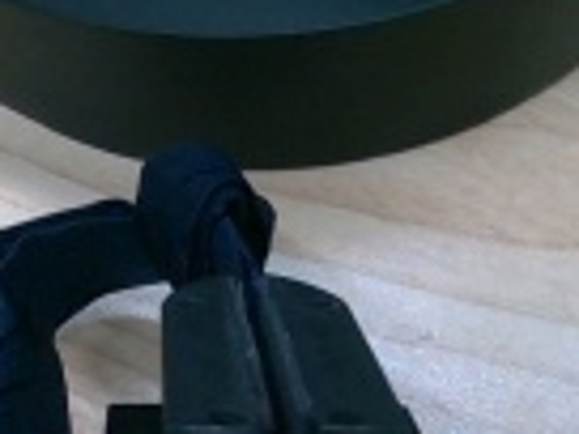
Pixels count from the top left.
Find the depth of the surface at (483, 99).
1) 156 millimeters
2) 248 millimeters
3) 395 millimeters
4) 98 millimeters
1) 156 millimeters
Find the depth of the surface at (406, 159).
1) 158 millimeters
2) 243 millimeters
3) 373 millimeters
1) 158 millimeters
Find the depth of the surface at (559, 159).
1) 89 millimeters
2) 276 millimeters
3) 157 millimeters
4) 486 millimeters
3) 157 millimeters
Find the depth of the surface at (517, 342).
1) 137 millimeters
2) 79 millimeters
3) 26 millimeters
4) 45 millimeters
1) 137 millimeters
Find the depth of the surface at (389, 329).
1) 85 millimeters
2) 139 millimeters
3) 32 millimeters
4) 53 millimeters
2) 139 millimeters
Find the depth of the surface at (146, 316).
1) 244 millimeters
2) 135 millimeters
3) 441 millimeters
2) 135 millimeters
